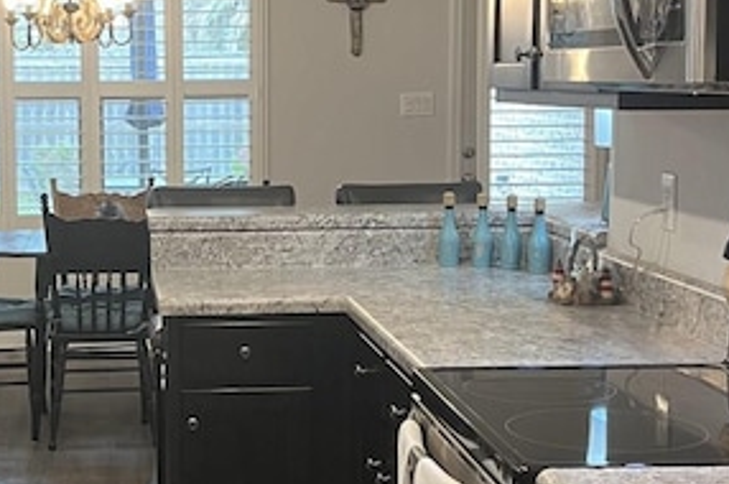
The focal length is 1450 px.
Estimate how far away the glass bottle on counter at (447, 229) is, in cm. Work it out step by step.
Edges: (452, 191), (447, 267)
True span ≈ 21.4 cm
Span in the image = √((452 − 447)² + (267 − 191)²) = 76 px
Depth = focal length × true span ÷ span in the image = 1450 × 21.4 ÷ 76 = 408.3 cm
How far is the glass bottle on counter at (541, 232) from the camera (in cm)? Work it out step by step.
Edges: (540, 198), (540, 275)
True span ≈ 20.7 cm
Span in the image = 275 − 198 = 77 px
Depth = focal length × true span ÷ span in the image = 1450 × 20.7 ÷ 77 = 389.8 cm
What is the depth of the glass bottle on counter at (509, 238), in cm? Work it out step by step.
Edges: (511, 194), (511, 272)
True span ≈ 21.3 cm
Span in the image = 272 − 194 = 78 px
Depth = focal length × true span ÷ span in the image = 1450 × 21.3 ÷ 78 = 396.0 cm
